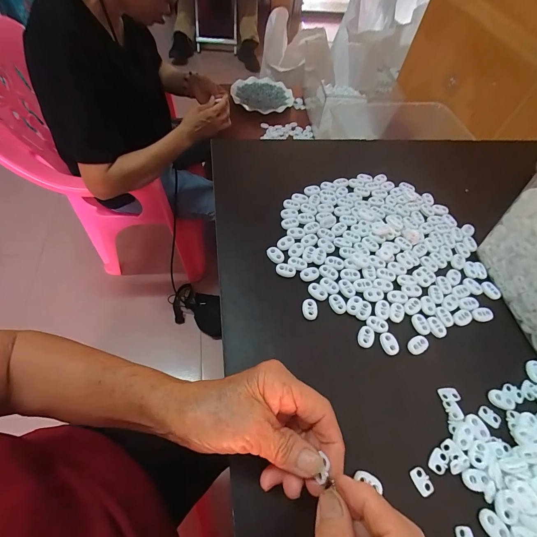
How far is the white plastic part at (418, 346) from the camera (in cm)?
30.3
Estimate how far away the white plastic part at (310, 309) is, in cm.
31.3
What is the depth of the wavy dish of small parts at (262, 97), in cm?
90.8
